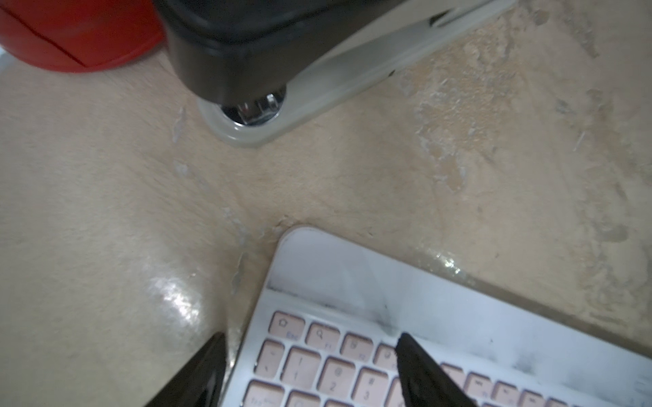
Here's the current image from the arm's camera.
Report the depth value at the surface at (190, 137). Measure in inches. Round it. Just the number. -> 4
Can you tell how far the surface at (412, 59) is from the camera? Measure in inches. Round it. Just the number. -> 4
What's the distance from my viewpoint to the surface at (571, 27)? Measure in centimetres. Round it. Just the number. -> 12
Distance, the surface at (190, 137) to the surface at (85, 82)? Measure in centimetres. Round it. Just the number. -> 4
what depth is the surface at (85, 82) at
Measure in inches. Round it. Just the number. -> 3
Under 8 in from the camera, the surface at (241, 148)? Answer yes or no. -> Yes.
